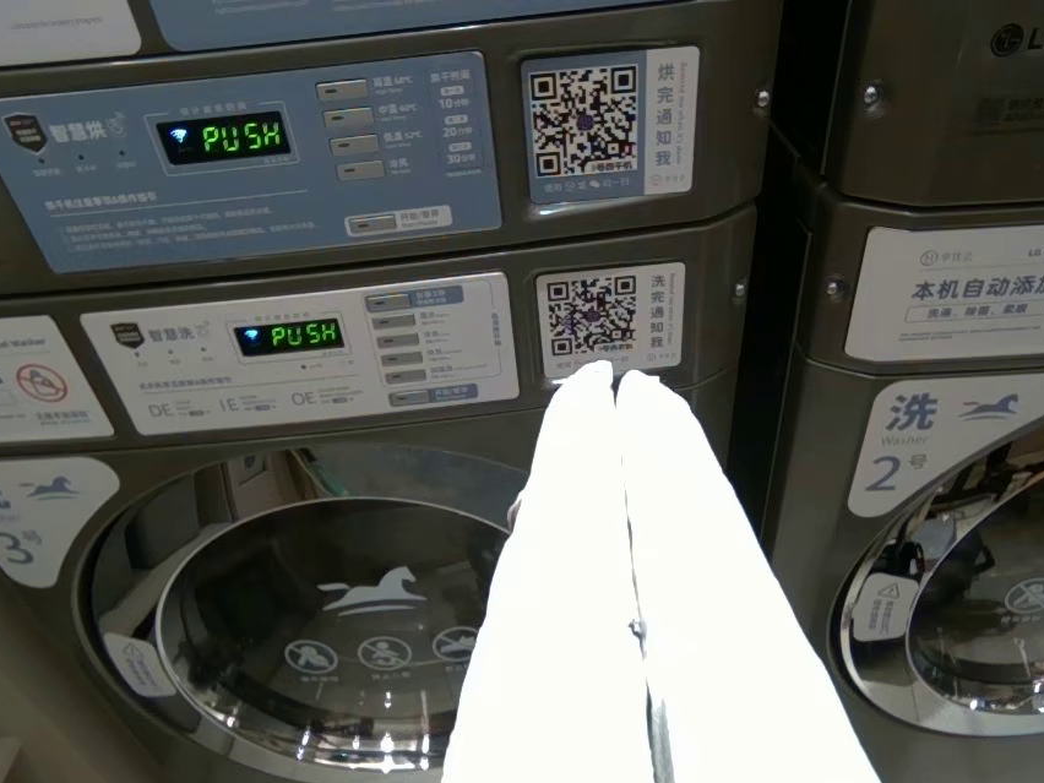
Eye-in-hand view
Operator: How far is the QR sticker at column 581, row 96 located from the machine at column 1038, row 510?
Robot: It's about 57.5cm.
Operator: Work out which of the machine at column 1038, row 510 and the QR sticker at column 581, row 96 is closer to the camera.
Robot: The nearer one is the QR sticker.
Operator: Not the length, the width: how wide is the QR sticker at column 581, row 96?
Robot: Close to 6.4cm.
